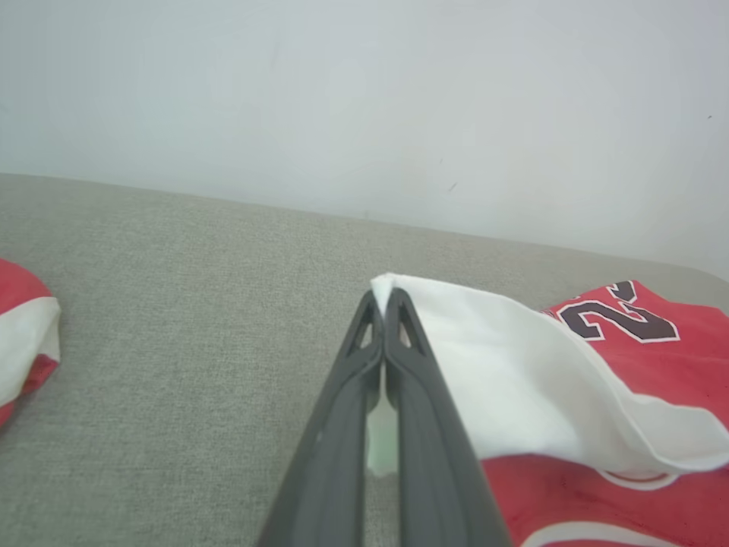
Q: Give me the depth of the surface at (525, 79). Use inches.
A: About 20 in.
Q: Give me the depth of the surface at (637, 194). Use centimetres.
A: About 63 cm.
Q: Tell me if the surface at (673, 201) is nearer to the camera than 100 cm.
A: Yep.
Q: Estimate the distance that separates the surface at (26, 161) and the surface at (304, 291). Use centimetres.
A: About 47 cm.
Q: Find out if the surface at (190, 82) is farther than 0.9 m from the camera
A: Nope.
